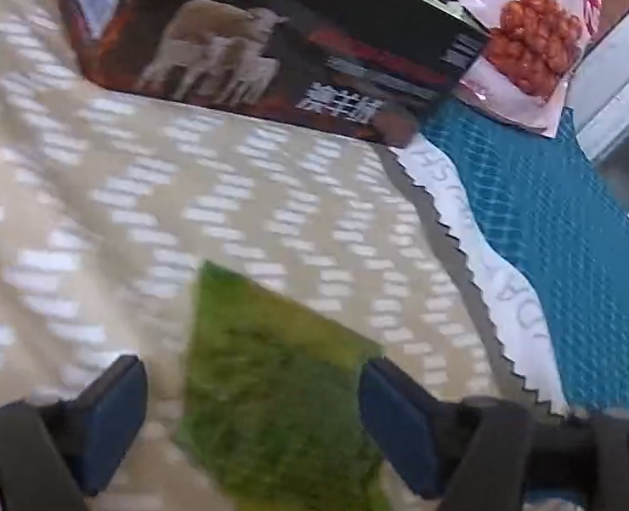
Input: Guess how far the surface at (277,304) is from the lens. [centimeters] Round it. Say it as you would aloud.
Output: Twenty-one centimetres
Input: Guess how far the surface at (139,266) is from the lens. [centimeters] Round it. Say it as you would aloud.
Output: Nineteen centimetres
Input: Guess how far the surface at (227,165) is from the lens. [centimeters] Round it. Say it as you would aloud.
Output: Twenty-four centimetres
Input: Guess how far the surface at (98,150) is from the lens. [centimeters] Round it. Say it as you would aloud.
Output: Twenty centimetres
Input: Guess how far the surface at (508,98) is from the lens. [centimeters] Round it. Say it as you would aloud.
Output: Forty-seven centimetres
Input: Guess how far the surface at (198,488) is from the lens. [centimeters] Round it. Say it as you would aloud.
Output: Fifteen centimetres
Input: camera to the surface at (608,285) distance pls
[centimeters] Round it. Say it as you would aloud.
Output: Forty-two centimetres
Input: What is the Euclidean distance between the surface at (277,304) and the surface at (227,165)? [centimeters] Round it. Say it as you would aloud.
Output: Six centimetres
